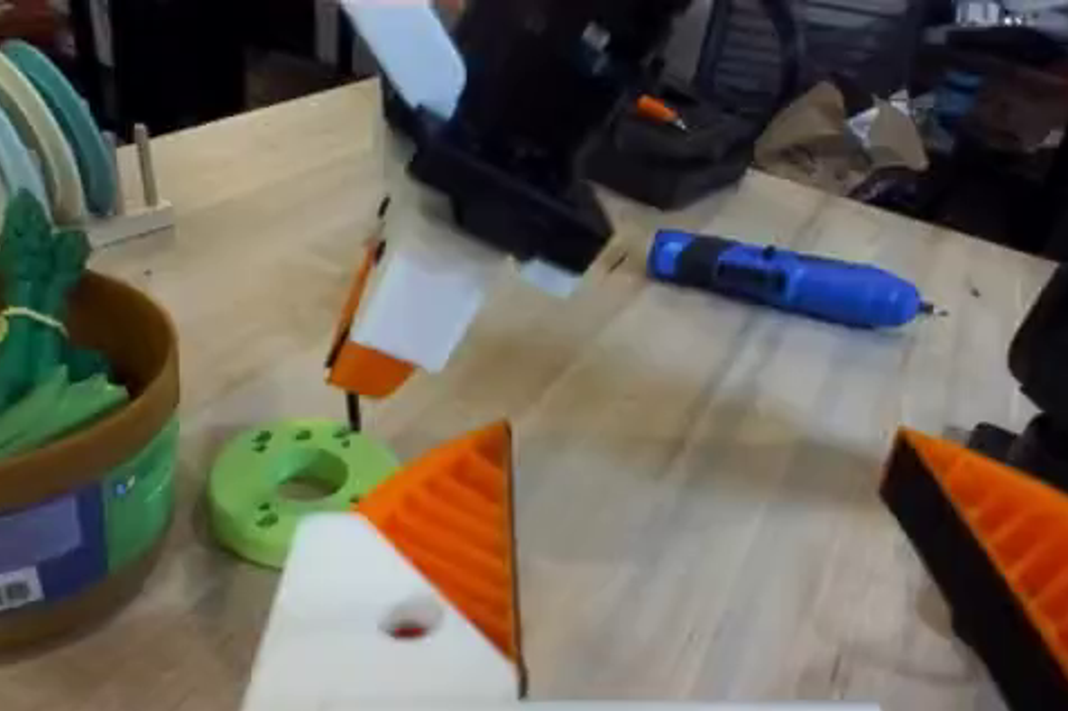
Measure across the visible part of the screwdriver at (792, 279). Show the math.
Real size ≈ 4.2 cm
Edges: (787, 309), (797, 253)
Size in the image = √((797 - 787)² + (309 - 253)²) = 57 px
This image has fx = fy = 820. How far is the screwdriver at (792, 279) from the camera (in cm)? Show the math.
Depth = focal length · real size / size in the image = 820 · 4.2 / 57 = 60.4 cm
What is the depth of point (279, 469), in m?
0.40
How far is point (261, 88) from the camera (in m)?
2.44
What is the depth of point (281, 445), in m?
0.40
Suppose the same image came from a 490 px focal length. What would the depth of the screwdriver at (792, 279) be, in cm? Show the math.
Depth = focal length · real size / size in the image = 490 · 4.2 / 57 = 36.1 cm
